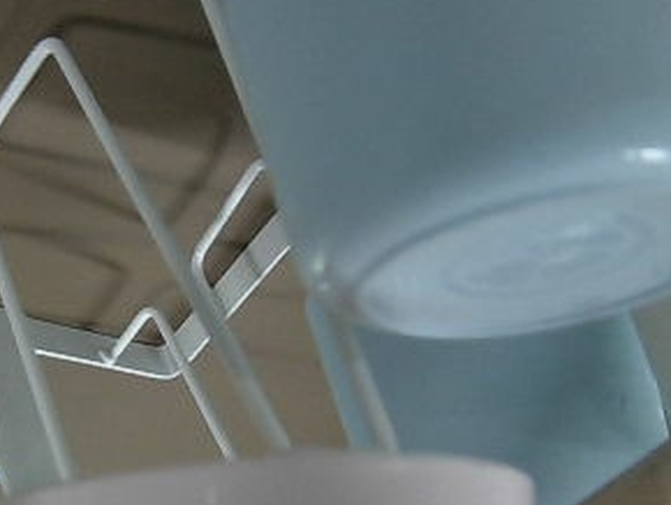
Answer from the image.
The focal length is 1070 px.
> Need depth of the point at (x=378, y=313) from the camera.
approximately 13.3 cm
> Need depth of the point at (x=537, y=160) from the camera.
approximately 10.8 cm
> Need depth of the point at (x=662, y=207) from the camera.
approximately 11.8 cm
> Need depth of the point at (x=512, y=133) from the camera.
approximately 10.8 cm
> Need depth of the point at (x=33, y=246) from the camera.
approximately 31.0 cm
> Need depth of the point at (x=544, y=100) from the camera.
approximately 10.8 cm
